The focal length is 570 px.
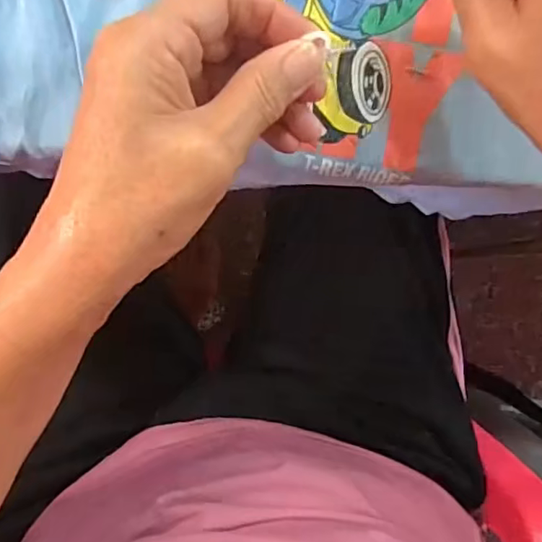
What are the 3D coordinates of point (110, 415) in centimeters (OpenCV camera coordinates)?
(-10.9, 9.8, 39.1)

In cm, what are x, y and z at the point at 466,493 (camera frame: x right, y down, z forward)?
(14.3, 16.2, 42.7)

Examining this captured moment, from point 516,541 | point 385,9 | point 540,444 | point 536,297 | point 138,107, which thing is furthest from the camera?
point 536,297

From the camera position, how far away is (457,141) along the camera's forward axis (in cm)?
29.5

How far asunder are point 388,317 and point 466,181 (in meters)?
0.155

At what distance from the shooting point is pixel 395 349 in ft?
1.404

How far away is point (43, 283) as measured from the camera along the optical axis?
194 mm

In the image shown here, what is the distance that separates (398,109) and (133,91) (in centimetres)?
15.3

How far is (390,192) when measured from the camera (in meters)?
0.394

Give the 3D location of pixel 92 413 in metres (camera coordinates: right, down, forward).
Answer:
(-0.120, 0.095, 0.385)

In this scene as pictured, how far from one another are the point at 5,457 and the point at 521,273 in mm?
782

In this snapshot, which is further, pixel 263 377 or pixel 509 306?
pixel 509 306

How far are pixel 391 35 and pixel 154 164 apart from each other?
0.532 ft

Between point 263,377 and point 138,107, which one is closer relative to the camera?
point 138,107

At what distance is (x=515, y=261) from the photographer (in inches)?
33.47

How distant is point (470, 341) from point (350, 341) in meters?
0.549

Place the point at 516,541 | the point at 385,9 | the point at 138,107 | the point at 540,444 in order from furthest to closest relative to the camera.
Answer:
the point at 540,444 > the point at 516,541 > the point at 385,9 > the point at 138,107

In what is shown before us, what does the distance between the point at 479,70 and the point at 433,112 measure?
0.062m

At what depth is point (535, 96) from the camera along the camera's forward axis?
0.220 m

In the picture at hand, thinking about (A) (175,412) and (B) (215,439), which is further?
(A) (175,412)

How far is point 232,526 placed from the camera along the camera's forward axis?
30.7 cm

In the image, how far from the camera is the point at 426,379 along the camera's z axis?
1.426 ft

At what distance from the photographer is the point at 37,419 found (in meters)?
0.252
